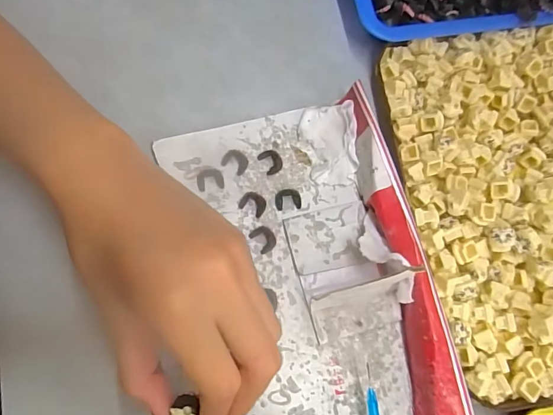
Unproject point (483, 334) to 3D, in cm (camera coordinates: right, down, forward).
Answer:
(12.0, 7.4, 23.6)

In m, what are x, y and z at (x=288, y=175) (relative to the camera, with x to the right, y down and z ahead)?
(0.007, -0.020, 0.260)

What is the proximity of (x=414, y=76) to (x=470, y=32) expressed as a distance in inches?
1.98

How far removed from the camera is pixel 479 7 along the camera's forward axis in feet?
0.938

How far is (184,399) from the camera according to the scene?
19.2 centimetres

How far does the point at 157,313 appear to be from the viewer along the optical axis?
0.151 m

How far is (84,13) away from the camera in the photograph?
283 millimetres

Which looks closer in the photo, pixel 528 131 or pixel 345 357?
pixel 345 357

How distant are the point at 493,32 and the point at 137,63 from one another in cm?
24.3

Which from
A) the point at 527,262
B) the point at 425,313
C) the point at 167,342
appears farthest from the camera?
the point at 527,262

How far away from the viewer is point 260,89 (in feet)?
0.902

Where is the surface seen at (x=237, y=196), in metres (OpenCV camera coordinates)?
(-0.025, -0.007, 0.254)

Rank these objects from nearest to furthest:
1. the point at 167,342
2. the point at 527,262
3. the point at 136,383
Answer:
the point at 167,342
the point at 136,383
the point at 527,262

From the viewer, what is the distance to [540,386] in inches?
8.93

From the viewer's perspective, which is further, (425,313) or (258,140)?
(258,140)

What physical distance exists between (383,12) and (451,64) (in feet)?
0.189

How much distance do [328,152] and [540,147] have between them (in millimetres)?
139

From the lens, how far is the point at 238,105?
27.0 centimetres

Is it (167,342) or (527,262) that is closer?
(167,342)

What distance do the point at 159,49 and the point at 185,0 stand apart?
0.144 ft

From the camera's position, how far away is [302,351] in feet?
0.769

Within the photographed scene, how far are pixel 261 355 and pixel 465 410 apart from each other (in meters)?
0.120

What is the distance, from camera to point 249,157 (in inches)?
10.24
